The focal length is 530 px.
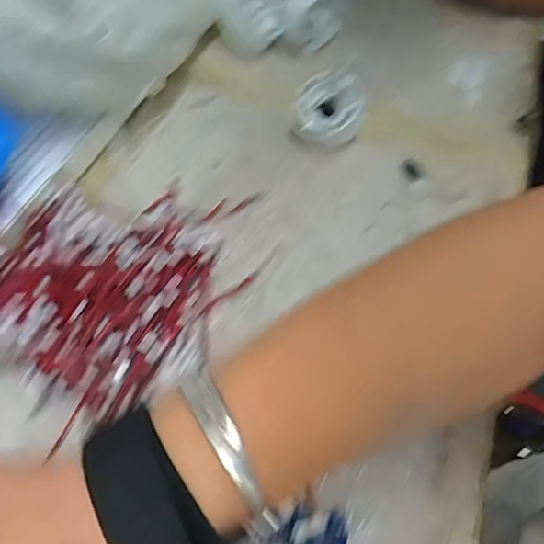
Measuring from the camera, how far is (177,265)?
1.161 ft

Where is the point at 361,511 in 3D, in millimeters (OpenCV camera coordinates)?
(47, 127, 283)

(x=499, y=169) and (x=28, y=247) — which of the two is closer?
(x=28, y=247)

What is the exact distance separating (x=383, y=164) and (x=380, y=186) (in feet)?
0.078

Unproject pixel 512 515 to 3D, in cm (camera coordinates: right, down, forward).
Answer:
(15.8, 16.0, 35.1)

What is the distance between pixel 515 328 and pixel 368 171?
0.797 feet

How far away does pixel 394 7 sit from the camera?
22.13 inches

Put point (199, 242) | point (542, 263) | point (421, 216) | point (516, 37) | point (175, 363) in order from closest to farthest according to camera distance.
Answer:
point (542, 263)
point (175, 363)
point (199, 242)
point (421, 216)
point (516, 37)

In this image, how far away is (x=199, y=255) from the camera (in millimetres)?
364

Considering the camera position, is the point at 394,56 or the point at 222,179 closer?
the point at 222,179

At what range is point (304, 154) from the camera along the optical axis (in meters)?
0.426

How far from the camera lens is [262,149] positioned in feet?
1.403

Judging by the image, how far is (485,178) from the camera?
1.463 ft

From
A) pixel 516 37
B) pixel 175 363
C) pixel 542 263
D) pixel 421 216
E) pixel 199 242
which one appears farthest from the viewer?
pixel 516 37

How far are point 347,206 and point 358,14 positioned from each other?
331mm

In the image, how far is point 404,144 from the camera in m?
0.496

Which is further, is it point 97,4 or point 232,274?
point 97,4

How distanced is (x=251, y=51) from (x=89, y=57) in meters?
0.225

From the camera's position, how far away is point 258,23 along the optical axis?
1.755ft

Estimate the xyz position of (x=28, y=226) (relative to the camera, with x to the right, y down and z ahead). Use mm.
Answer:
(-156, -29, 343)

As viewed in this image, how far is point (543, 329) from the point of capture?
202mm

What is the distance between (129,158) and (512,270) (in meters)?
0.307

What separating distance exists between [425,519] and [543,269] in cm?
15.2
